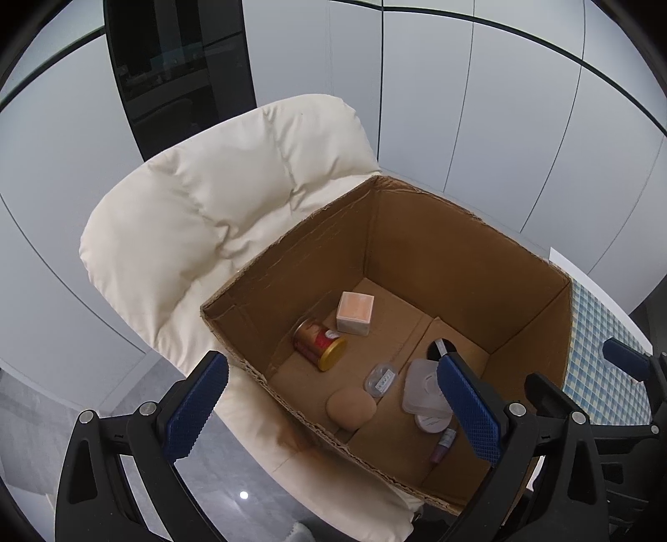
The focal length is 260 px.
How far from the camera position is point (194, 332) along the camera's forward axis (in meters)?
0.281

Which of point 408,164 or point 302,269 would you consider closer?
point 302,269

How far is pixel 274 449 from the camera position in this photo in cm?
21.5

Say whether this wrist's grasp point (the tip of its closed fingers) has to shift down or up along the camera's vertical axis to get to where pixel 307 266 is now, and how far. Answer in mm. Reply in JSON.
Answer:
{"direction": "up", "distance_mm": 55}

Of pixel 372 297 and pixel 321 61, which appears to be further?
pixel 321 61

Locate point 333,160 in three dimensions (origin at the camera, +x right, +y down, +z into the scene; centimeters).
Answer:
(0.2, -20.9, 40.3)

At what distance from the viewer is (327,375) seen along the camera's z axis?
0.369 meters

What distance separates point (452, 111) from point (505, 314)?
1038mm

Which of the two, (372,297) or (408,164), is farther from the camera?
(408,164)

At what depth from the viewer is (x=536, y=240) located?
0.980 meters

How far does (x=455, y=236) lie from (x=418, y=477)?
335 mm

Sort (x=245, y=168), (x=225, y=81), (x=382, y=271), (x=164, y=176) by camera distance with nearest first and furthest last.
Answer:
(x=164, y=176)
(x=245, y=168)
(x=382, y=271)
(x=225, y=81)

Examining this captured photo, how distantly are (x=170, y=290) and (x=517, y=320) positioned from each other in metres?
0.463

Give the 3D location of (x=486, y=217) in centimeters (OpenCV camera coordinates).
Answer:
(80.1, -34.0, 113.1)

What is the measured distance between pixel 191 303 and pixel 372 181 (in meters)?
0.279

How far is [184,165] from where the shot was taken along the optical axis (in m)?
0.272

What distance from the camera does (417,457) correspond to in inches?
11.22

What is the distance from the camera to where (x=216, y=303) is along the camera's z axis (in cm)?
20.0

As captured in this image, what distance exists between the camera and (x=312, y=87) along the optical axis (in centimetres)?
72.7

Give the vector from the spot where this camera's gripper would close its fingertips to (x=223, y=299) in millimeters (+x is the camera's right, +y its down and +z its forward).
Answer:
(-94, -20, 76)

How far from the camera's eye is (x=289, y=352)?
384 millimetres

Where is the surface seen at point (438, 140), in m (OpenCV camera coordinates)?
(0.518, -0.691, 1.031)

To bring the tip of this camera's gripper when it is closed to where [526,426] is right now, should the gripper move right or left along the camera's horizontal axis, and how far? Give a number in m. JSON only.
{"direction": "right", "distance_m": 0.060}

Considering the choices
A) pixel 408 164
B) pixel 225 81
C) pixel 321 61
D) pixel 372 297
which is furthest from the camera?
pixel 408 164

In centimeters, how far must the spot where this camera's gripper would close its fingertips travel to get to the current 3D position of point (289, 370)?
27.1

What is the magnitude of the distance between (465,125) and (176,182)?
1.163 m

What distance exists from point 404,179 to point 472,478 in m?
1.423
